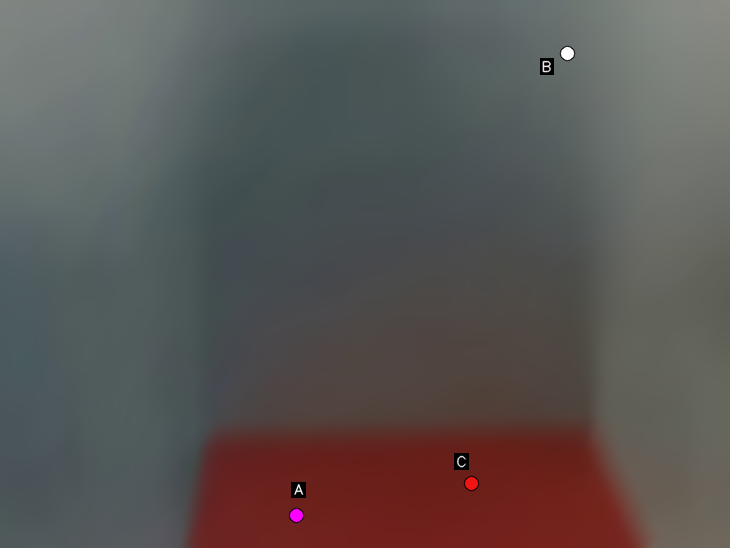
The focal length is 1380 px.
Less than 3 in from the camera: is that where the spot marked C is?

No

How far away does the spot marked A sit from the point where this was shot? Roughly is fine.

5 in

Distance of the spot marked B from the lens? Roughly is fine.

5 in

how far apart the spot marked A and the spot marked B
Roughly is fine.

2 in

